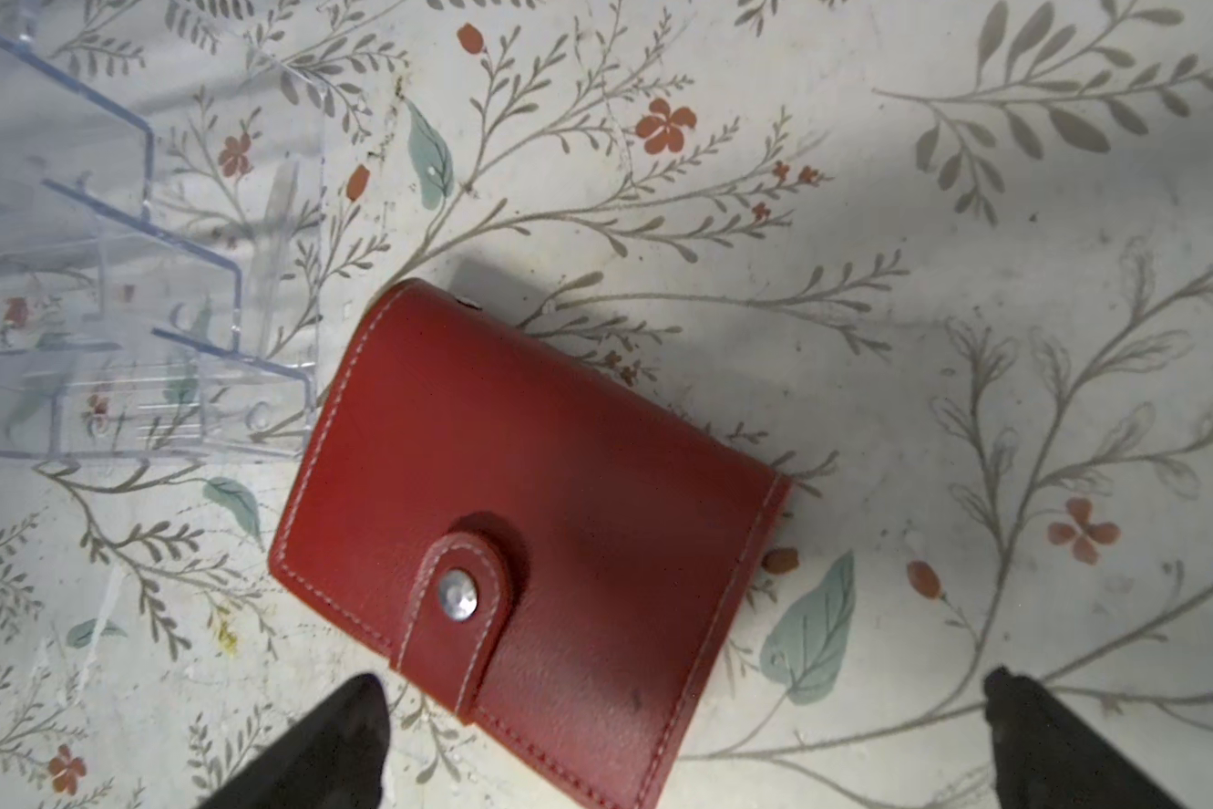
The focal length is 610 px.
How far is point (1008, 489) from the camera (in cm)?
13.1
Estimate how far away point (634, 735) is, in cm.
11.7
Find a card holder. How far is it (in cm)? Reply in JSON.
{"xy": [526, 549], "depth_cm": 12.4}
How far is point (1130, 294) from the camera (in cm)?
12.8
